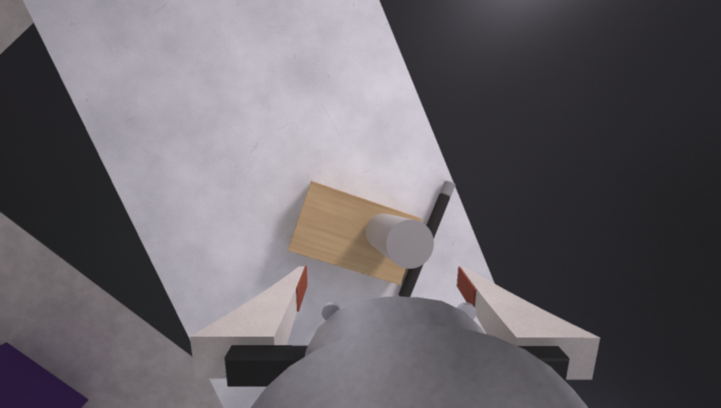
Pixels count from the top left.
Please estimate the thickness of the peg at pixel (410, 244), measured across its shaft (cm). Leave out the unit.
2.7
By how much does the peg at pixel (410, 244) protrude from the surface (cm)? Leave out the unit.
6.9
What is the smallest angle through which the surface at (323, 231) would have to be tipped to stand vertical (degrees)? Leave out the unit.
90
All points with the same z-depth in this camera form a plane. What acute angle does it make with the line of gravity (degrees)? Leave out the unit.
82
